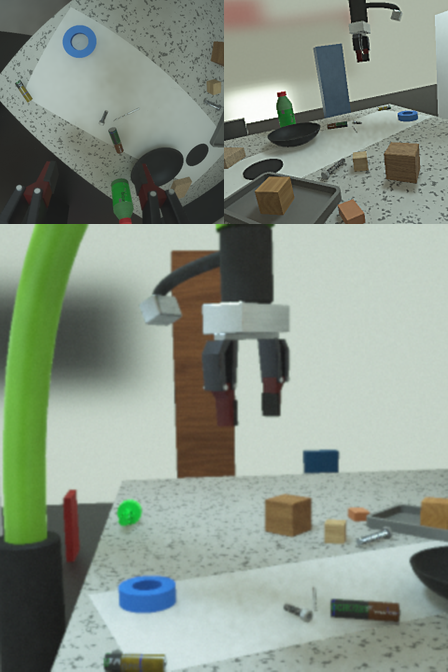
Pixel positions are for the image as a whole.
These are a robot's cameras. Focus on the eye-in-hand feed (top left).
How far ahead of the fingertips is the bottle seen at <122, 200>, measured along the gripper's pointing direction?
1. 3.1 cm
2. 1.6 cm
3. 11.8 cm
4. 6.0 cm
3.
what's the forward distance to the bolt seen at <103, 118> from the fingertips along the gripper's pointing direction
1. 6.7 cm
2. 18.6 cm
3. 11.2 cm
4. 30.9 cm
2.
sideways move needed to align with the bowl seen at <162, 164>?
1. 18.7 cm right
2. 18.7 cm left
1.
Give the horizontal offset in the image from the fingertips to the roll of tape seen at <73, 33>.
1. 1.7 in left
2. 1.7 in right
1.
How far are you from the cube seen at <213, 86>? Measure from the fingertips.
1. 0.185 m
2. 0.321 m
2.
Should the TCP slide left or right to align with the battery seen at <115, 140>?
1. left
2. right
2.
